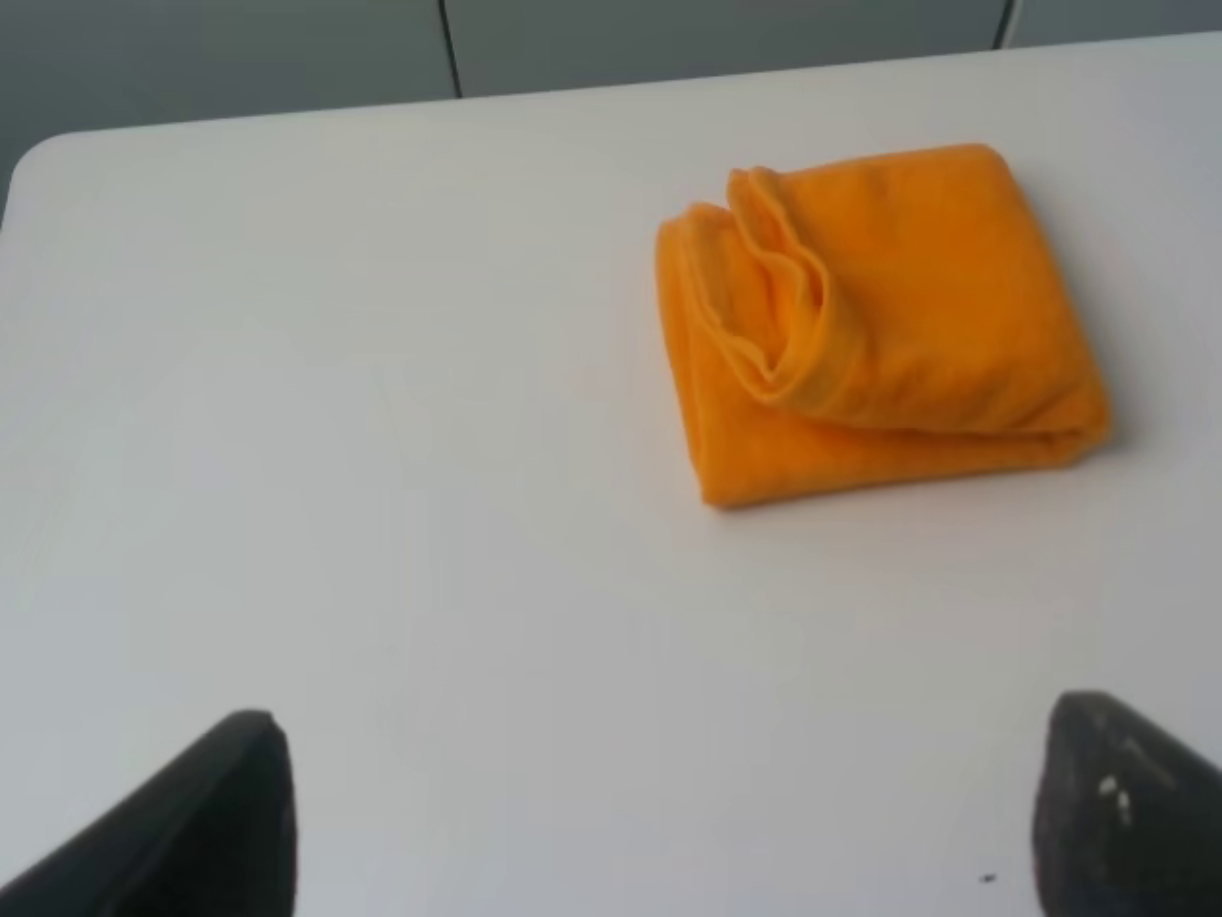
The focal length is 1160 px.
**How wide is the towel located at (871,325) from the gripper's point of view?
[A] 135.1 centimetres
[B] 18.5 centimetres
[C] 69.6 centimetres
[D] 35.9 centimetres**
B

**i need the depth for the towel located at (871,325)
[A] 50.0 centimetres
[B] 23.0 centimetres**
A

